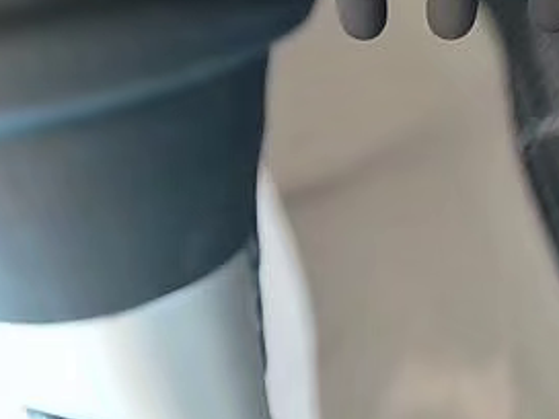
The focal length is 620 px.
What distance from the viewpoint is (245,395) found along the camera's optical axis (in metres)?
0.087

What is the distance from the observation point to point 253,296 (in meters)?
0.086

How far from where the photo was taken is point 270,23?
6.5cm

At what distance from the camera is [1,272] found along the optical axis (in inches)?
2.86

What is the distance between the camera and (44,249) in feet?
0.232

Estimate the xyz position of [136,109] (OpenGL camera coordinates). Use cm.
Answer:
(-1.4, 1.0, -6.5)

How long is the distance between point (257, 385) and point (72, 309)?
0.028 m

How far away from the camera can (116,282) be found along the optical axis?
0.243 ft

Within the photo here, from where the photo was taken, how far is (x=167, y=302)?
3.03 inches

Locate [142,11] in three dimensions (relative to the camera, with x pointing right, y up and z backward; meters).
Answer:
(-0.012, 0.018, -0.059)

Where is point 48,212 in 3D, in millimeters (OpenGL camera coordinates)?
(-22, 0, -68)

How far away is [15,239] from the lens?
0.229 feet

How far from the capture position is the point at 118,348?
78 millimetres
